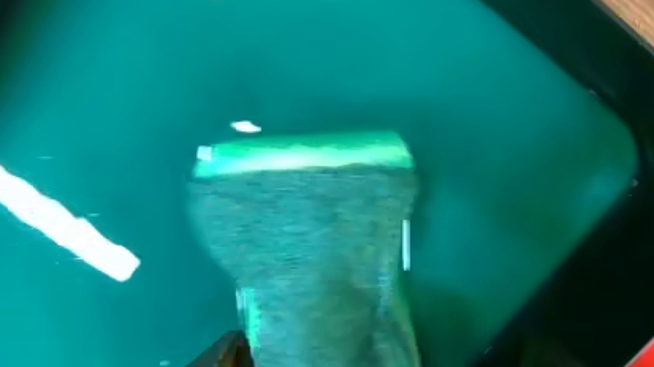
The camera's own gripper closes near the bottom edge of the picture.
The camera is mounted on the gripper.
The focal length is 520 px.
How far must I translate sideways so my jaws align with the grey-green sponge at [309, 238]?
1.9 cm to the left
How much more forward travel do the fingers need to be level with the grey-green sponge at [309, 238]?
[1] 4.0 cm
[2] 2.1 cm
1
